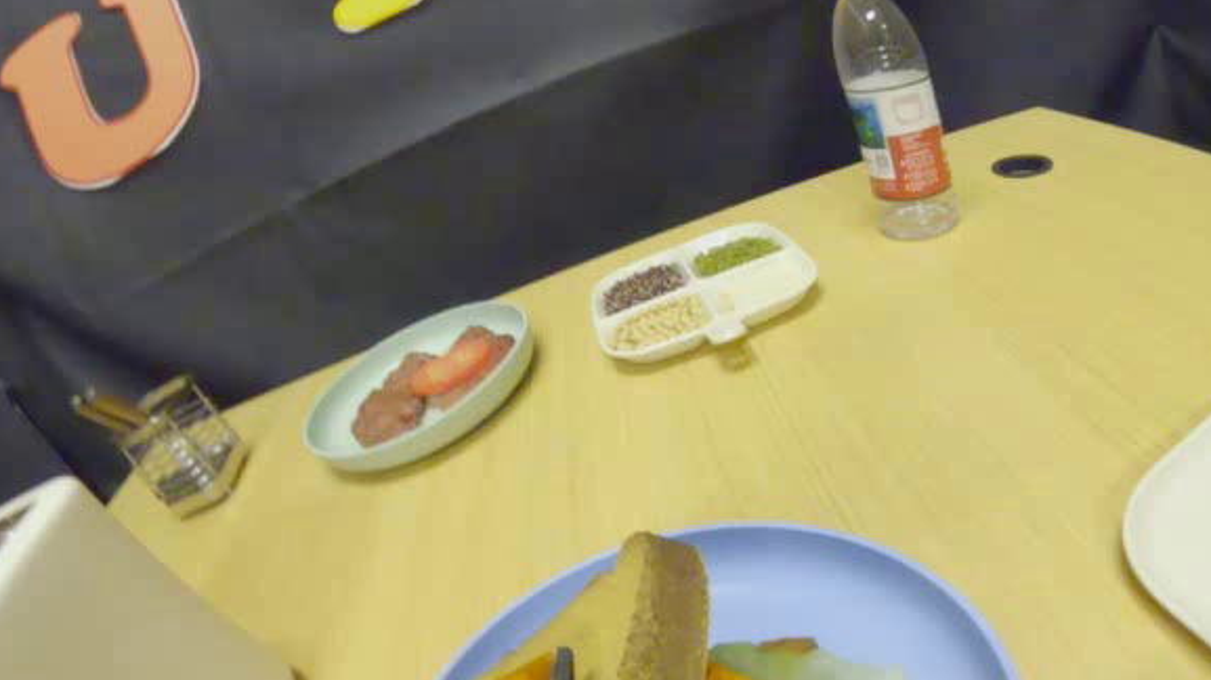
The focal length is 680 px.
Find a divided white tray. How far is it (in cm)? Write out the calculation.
Location: (706, 290)
Opposite edges: (596, 336), (808, 254)
Size in pixels = √((808 − 596)² + (336 − 254)²) = 227 px
Actual size ≈ 17.1 cm
Distance from the camera = focal length × actual size / size in pixels = 680 × 17.1 / 227 = 51.2 cm
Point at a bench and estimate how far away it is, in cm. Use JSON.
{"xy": [997, 387], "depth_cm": 29.8}
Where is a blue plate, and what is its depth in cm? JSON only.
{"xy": [911, 615], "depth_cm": 19.3}
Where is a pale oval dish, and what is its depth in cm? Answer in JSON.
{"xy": [418, 387], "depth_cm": 50.8}
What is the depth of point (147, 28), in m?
0.57
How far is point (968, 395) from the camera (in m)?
0.30
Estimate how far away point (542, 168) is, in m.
0.74
